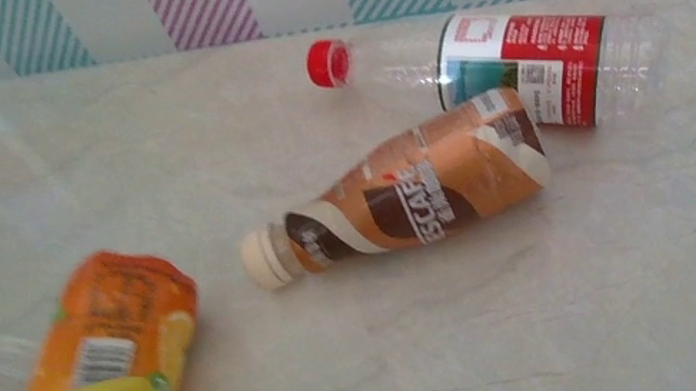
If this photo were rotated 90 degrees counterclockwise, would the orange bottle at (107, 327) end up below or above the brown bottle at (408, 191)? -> below
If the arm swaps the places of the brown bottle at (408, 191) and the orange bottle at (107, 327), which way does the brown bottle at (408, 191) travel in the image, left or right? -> left
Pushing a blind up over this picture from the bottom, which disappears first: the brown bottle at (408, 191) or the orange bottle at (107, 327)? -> the orange bottle
